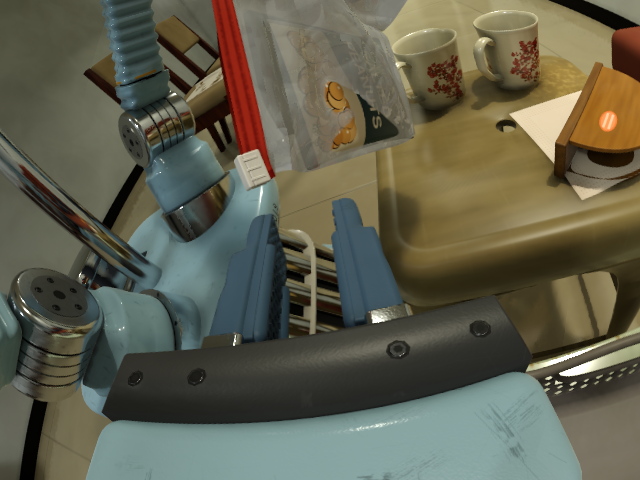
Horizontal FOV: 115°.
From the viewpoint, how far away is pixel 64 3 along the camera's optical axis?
74.31 inches

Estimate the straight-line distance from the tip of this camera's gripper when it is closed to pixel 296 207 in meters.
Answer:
1.024

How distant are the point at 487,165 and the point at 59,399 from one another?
0.534 m

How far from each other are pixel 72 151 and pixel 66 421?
203.2 cm

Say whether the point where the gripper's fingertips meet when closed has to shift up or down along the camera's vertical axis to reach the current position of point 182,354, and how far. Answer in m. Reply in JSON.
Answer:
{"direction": "down", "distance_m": 0.031}

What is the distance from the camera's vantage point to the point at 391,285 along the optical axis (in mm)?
89

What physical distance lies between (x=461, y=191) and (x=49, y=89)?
311.9 cm

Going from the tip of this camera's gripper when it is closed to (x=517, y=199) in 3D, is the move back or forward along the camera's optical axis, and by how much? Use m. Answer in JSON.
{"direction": "forward", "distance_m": 0.113}

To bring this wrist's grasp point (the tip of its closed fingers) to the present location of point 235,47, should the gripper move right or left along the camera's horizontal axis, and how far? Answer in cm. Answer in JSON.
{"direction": "left", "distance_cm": 3.4}

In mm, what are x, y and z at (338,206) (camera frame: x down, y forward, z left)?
(-15, 138, -8)

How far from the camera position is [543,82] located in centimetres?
33.6

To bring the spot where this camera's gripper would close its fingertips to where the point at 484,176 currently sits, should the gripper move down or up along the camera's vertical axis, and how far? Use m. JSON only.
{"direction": "up", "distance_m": 0.063}

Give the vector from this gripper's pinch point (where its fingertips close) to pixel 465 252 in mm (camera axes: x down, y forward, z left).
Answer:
(15, 112, -136)

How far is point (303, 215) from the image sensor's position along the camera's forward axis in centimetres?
112.1

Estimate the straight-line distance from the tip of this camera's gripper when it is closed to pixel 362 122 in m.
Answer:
0.089

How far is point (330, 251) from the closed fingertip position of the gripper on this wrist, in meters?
0.519

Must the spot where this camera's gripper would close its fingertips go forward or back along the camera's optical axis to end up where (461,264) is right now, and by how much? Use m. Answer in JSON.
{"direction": "forward", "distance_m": 0.113}

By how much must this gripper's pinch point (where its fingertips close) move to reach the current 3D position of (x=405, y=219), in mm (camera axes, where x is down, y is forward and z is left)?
(-17, 167, -94)

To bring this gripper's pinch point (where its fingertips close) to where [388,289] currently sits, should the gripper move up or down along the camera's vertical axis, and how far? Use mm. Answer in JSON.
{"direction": "down", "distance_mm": 18}

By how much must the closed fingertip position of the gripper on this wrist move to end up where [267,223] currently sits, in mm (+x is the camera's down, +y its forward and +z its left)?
(-3, -15, 17)
